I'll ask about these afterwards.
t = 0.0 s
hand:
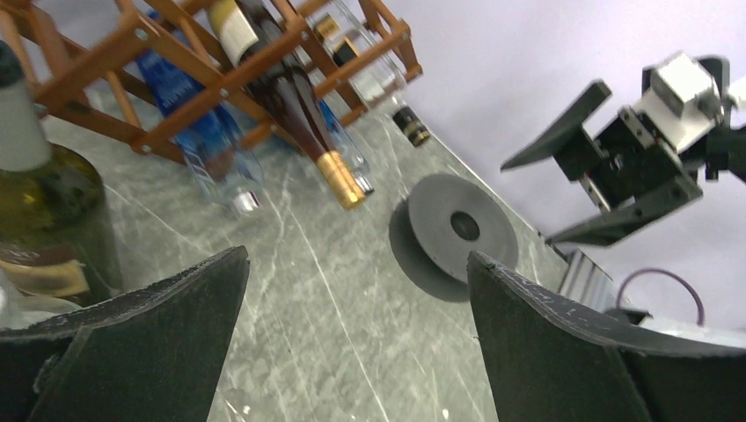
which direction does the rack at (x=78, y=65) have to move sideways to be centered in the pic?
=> right
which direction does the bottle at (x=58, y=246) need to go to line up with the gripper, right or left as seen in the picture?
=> right
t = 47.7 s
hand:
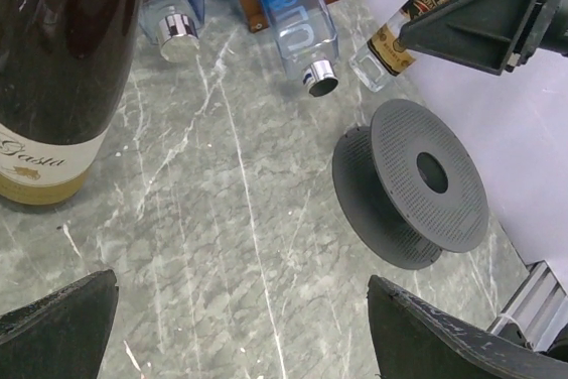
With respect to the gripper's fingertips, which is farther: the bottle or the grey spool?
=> the grey spool
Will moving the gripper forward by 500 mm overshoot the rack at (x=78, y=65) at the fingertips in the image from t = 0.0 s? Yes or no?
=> yes
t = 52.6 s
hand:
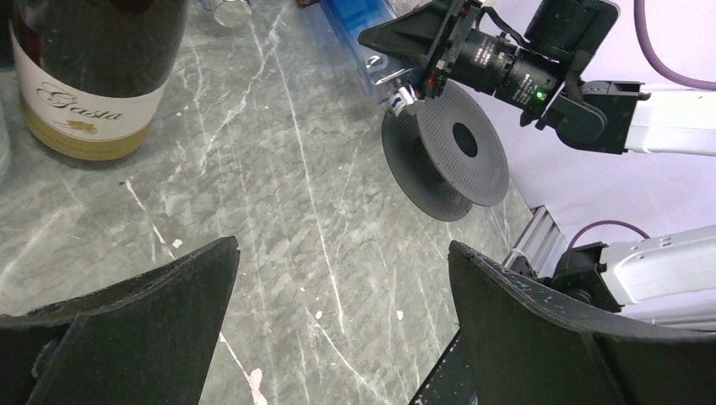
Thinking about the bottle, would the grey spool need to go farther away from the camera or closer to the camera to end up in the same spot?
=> closer
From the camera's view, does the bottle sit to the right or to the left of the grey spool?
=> left
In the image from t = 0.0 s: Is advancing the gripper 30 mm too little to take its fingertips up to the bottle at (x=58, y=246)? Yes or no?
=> yes
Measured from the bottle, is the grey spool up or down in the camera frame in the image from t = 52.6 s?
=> down
